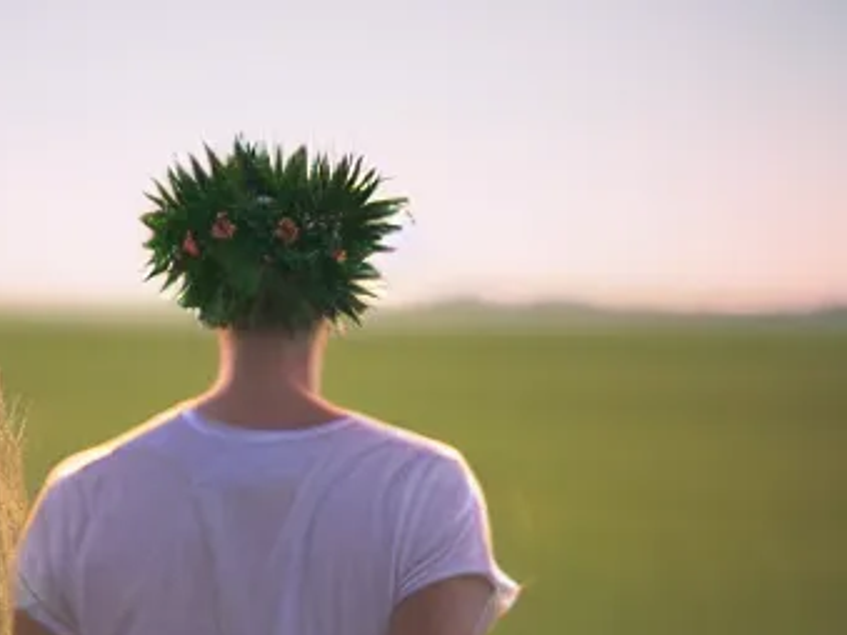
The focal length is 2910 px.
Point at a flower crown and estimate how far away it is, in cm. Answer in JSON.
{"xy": [271, 238], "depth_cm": 314.5}
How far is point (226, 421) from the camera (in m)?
3.038
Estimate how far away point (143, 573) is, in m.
3.056
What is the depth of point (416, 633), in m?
3.019
